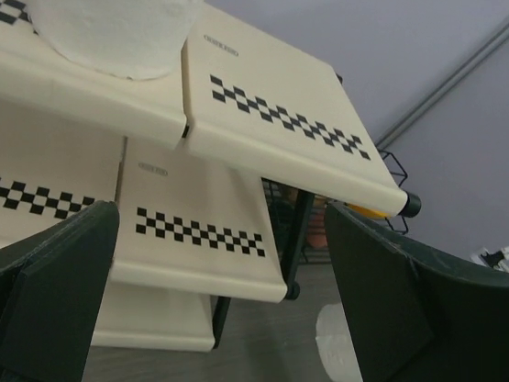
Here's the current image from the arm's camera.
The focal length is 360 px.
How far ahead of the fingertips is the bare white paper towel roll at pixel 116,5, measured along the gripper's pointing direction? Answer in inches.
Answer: 5.0 in
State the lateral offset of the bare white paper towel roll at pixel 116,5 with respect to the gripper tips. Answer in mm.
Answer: Left by 62 mm
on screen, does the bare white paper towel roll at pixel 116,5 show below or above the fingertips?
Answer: Above
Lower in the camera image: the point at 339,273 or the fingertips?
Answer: The point at 339,273
